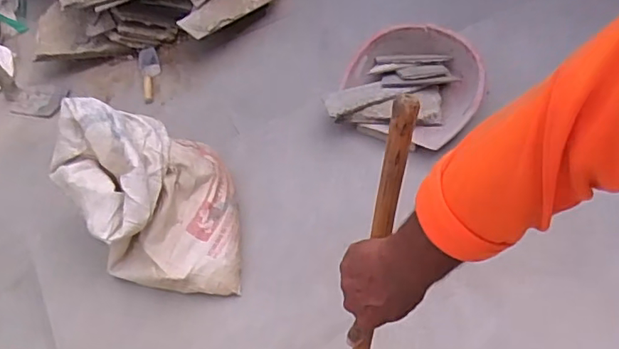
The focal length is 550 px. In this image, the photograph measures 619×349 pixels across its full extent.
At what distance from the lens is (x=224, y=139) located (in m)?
2.195

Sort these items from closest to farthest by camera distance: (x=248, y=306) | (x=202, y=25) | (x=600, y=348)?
(x=600, y=348)
(x=248, y=306)
(x=202, y=25)

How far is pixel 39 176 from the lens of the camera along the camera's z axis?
2037 mm

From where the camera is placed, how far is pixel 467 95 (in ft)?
5.414

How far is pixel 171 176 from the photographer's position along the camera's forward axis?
1.507 metres

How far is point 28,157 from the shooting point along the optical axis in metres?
2.129

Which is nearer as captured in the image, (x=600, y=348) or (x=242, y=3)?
(x=600, y=348)

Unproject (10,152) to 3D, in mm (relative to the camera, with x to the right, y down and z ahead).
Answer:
(-1159, -88, 2198)

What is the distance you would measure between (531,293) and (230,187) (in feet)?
2.734

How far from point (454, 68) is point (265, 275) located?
2.763 ft

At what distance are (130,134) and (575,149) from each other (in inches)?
52.10

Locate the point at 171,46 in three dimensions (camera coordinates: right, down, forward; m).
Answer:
(-0.613, -0.570, 2.478)

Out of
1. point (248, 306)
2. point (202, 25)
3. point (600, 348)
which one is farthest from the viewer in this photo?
point (202, 25)

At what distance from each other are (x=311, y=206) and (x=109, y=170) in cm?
54.4

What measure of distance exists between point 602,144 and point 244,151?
1.373 metres

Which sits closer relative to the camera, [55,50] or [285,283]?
[285,283]

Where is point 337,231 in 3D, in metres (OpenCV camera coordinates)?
(0.079, 0.157, 1.529)

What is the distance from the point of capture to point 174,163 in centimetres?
151.3

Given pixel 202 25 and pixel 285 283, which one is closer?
pixel 285 283

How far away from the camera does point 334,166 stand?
5.147ft

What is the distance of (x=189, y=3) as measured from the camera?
2.399 meters

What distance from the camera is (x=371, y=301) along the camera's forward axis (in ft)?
1.901

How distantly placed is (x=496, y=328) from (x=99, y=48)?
2.021 metres
